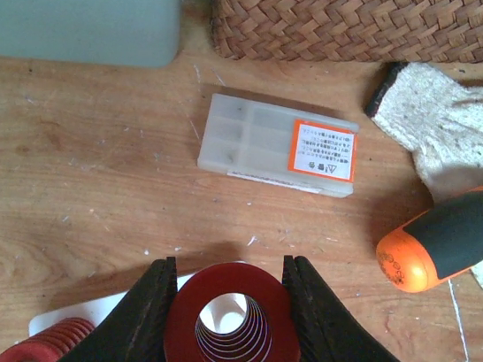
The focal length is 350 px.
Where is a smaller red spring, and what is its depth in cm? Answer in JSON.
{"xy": [53, 345], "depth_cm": 13.5}
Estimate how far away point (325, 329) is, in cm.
5.7
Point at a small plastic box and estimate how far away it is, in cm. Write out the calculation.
Pixel: (279, 145)
Edges: (204, 130), (355, 161)
Apparent size = sqrt((355 - 204)^2 + (161 - 130)^2) = 154 px
Real size ≈ 9.6 cm
Distance from the camera = focal length * real size / apparent size = 350 * 9.6 / 154 = 21.8 cm
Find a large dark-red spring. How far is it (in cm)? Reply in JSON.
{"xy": [233, 278], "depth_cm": 9.0}
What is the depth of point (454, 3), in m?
0.192
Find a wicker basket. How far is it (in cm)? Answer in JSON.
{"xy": [337, 8], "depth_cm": 19.3}
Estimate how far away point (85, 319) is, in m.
0.179
